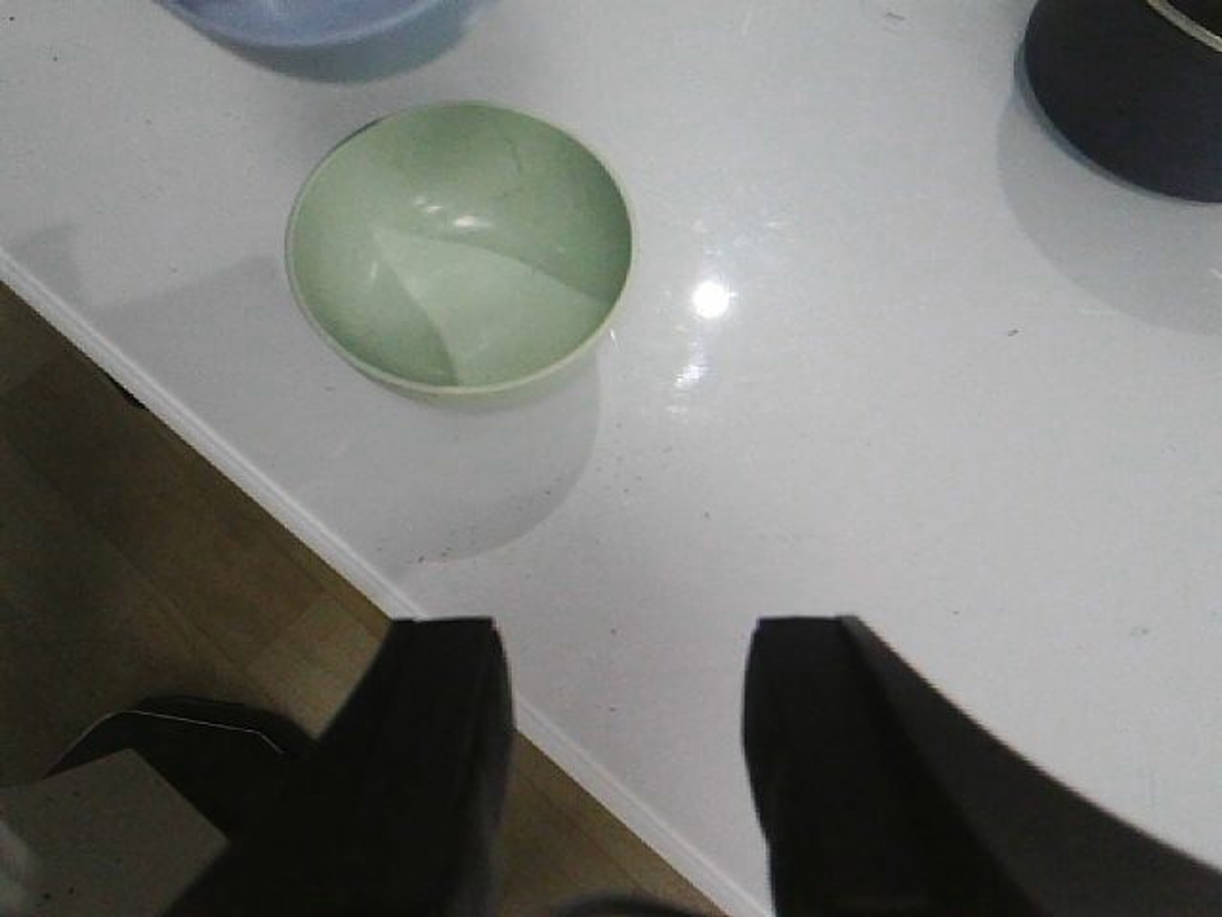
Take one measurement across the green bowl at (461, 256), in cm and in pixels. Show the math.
Real size ≈ 12.7 cm
Edge pixels: (287, 249), (631, 249)
Size in pixels = 631 − 287 = 344 px
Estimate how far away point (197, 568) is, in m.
1.128
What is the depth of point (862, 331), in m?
0.423
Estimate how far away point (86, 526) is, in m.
1.141
